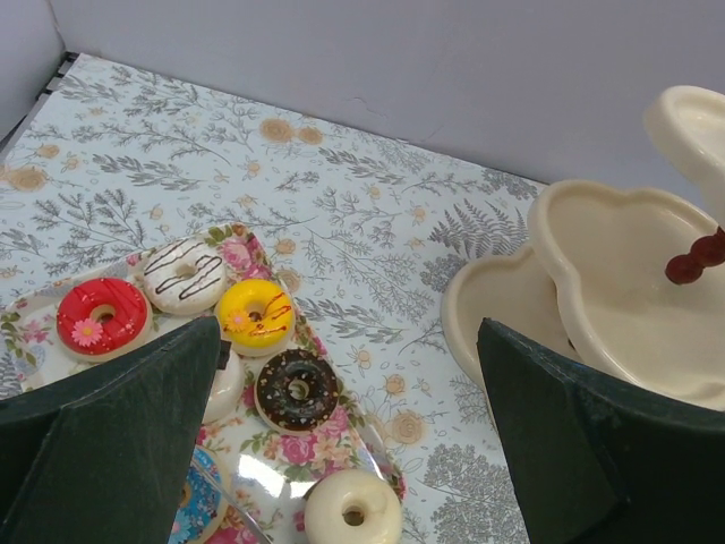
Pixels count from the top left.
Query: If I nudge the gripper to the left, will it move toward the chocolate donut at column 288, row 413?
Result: Yes
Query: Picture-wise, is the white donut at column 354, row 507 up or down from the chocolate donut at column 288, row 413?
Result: Down
